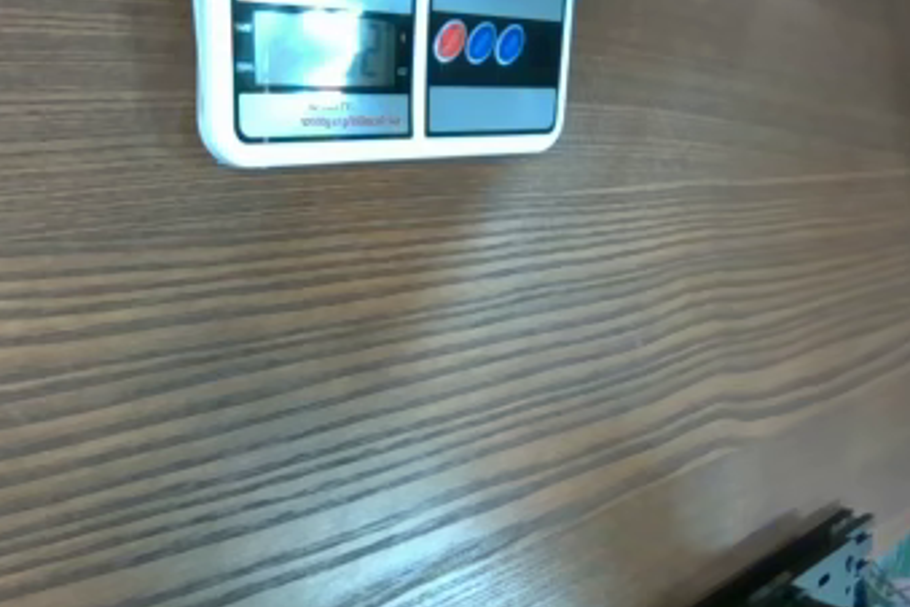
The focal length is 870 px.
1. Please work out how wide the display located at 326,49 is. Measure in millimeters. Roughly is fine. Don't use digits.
Twenty-one millimetres
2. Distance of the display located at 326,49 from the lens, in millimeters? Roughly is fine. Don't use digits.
Two hundred fifty-nine millimetres
